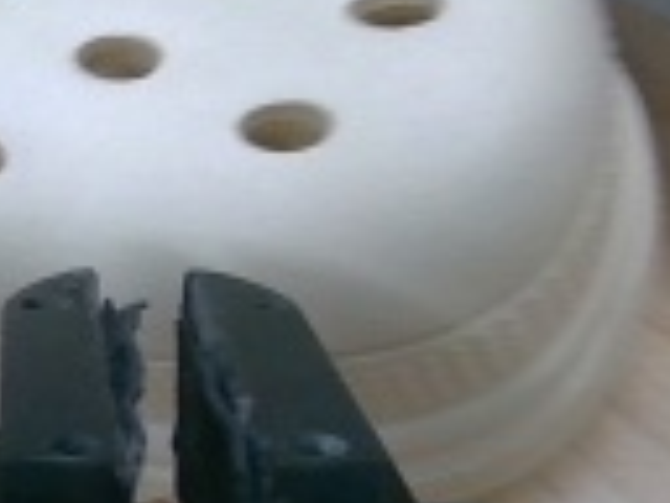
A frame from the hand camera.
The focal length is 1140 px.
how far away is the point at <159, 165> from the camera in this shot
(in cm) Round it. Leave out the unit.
12
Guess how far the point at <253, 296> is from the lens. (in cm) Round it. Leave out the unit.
10
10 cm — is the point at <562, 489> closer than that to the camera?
No.
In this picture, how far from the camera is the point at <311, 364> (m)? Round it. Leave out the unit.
0.09
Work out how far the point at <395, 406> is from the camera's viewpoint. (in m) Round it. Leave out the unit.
0.14
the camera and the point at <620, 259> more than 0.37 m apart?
No.
